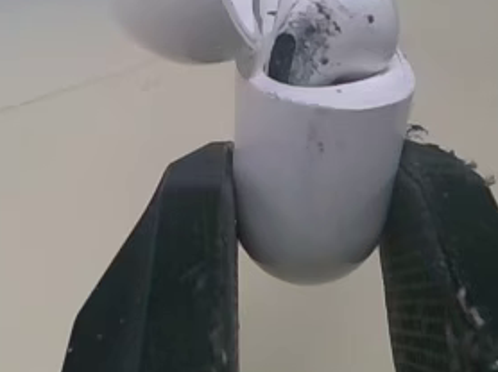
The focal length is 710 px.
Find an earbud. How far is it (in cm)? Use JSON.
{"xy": [339, 20], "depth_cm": 7.4}
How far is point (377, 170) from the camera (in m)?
0.08
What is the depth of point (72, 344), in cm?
6.4
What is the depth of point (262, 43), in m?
0.08
